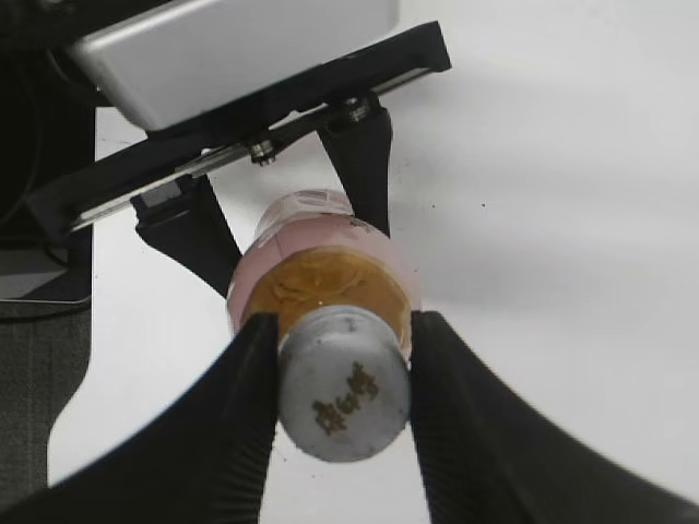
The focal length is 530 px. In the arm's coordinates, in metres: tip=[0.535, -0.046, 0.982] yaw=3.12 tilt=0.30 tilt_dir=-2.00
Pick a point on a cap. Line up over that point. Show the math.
Cap: pixel (343, 370)
Going straight down, the gripper lands at: (346, 354)
Gap right in the image: about -0.003 m
Gap up in the image: about 0.003 m
Image right, in the arm's axes = (cos(yaw), sin(yaw)) = (cos(3.12), sin(3.12)) = (-1.000, 0.022)
Image up, in the arm's axes = (-sin(yaw), cos(yaw)) = (-0.022, -1.000)
Move = gap right * image right + gap up * image up = -0.003 * (-1.000, 0.022) + 0.003 * (-0.022, -1.000) = (0.003, -0.003) m
Goal = tip + move = (0.535, -0.046) + (0.003, -0.003) = (0.538, -0.049) m
Distance to move = sqrt(0.003^2 + (-0.003)^2) = 0.004 m
Lined up before moving (within 0.02 m)? 0.004 < 0.02, so yes
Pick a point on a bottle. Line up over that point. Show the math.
Bottle: pixel (319, 268)
Going straight down, the gripper lands at: (346, 354)
Gap right in the image: about -0.004 m
Gap up in the image: about 0.016 m
Image right, in the arm's axes = (cos(yaw), sin(yaw)) = (cos(3.12), sin(3.12)) = (-1.000, 0.022)
Image up, in the arm's axes = (-sin(yaw), cos(yaw)) = (-0.022, -1.000)
Move = gap right * image right + gap up * image up = -0.004 * (-1.000, 0.022) + 0.016 * (-0.022, -1.000) = (0.004, -0.016) m
Goal = tip + move = (0.535, -0.046) + (0.004, -0.016) = (0.539, -0.062) m
Distance to move = sqrt(0.004^2 + (-0.016)^2) = 0.016 m
Lined up before moving (within 0.02 m)? 0.016 < 0.02, so yes
